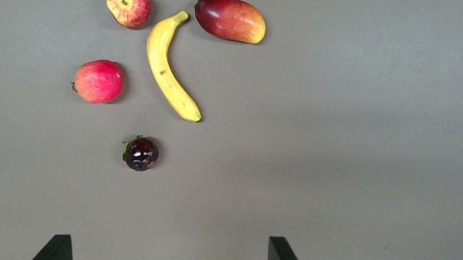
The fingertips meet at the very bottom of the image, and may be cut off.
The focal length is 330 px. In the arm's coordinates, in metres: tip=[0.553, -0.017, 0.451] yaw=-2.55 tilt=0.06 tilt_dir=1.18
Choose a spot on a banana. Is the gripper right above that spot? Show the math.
Banana: pixel (160, 38)
Going straight down, the gripper lands at: (198, 131)
Offset right in the image ≈ -0.061 m
Offset up in the image ≈ 0.164 m
Image right, in the arm's axes = (cos(yaw), sin(yaw)) = (cos(-2.55), sin(-2.55)) = (-0.830, -0.558)
Image up, in the arm's axes = (-sin(yaw), cos(yaw)) = (0.558, -0.830)
Move = offset right × image right + offset up × image up = -0.061 × (-0.830, -0.558) + 0.164 × (0.558, -0.830) = (0.142, -0.102) m
New position = tip + move = (0.553, -0.017) + (0.142, -0.102) = (0.695, -0.119) m
Distance to move = √(0.142² + (-0.102)²) = 0.175 m
Lined up (within 0.02 m)? 0.175 ≥ 0.02, so no
